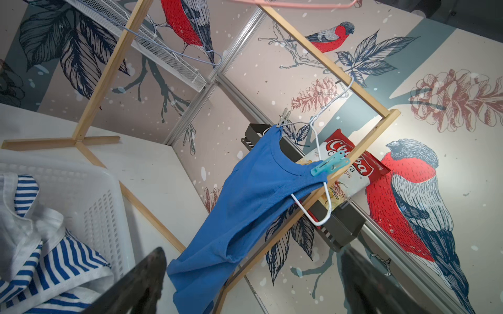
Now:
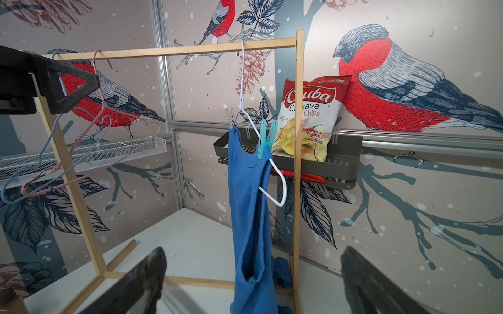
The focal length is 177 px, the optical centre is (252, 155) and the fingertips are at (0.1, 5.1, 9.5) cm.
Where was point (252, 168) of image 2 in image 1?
[291, 174]
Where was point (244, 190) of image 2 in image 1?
[269, 184]
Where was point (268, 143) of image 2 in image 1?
[329, 170]
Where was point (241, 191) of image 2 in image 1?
[262, 183]
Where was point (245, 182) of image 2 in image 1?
[272, 179]
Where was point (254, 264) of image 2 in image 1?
[235, 248]
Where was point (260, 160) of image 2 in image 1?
[311, 175]
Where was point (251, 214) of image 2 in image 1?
[264, 208]
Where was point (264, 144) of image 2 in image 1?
[326, 168]
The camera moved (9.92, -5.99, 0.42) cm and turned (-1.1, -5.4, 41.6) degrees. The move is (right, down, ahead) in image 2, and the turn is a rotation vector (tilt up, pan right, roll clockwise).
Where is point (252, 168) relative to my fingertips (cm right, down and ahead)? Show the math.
In image 1: (291, 174)
Lens distortion: small
Corrected for the turn = (291, 174) rotated by (1.1, 5.4, -41.6) degrees = (309, 134)
Disparity in x = 309 - 252 = 57 px
Pixels from centre = 309 - 252 = 57 px
Depth = (focal length * move right - pixels from centre * move ahead) / disparity = (177 * 9.92 - 57 * 0.42) / 57 = (1755.84 - 23.94) / 57 = 1731.9 / 57 = 30.4 cm
Right of the camera = (x - centre x) * depth / focal length = (252 - 252) * 30.4 / 177 = 0.0 cm
Down from the camera = (y - centre y) * depth / focal length = (168 - 155) * 30.4 / 177 = 2.2 cm
From the fingertips = (right, down, depth) - fingertips = (0.0, 2.2, 30.4) - (0.1, 5.1, 9.5) = (-0.1, -2.9, 20.9) cm
Between the fingers? no
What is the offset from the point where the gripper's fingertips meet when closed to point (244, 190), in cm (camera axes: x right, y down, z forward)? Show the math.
In image 1: (269, 184)
Lens distortion: small
Corrected for the turn = (269, 184) rotated by (1.1, 5.4, -41.6) degrees = (299, 157)
Disparity in x = 299 - 244 = 55 px
Pixels from centre = 299 - 252 = 47 px
Depth = (focal length * move right - pixels from centre * move ahead) / disparity = (177 * 9.92 - 47 * 0.42) / 55 = (1755.84 - 19.74) / 55 = 1736.1 / 55 = 31.6 cm
Right of the camera ≈ -1.3 cm
Down from the camera ≈ 6.0 cm
From the fingertips = (right, down, depth) - fingertips = (-1.3, 6.0, 31.6) - (0.1, 5.1, 9.5) = (-1.4, 0.9, 22.1) cm
Between the fingers? no
